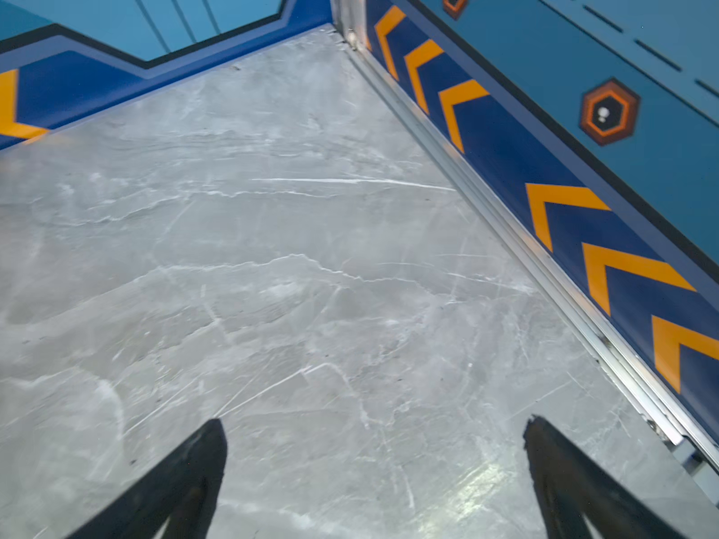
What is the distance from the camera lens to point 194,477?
83 millimetres

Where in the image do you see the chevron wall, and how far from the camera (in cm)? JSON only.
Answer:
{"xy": [630, 261], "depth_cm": 25.3}

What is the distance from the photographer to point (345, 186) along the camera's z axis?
0.34 metres

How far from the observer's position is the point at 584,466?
2.70 inches

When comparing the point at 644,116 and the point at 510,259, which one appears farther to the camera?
the point at 510,259

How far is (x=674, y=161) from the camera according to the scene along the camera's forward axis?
19.4cm

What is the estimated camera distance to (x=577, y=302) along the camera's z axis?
311mm

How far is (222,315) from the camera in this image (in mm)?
294

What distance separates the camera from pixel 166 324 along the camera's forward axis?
0.968 ft

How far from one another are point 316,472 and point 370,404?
0.198 feet

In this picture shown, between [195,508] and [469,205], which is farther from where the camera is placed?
[469,205]

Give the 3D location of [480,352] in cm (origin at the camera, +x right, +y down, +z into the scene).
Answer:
(10.6, 6.8, 25.9)

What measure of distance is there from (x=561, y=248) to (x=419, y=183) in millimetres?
169

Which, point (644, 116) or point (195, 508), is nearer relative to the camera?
point (195, 508)

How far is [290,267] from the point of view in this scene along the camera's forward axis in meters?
0.31

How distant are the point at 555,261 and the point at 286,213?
305mm

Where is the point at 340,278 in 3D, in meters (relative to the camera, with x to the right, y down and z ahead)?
(-0.017, 0.007, 0.297)

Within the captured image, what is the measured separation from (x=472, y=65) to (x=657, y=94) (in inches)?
6.96
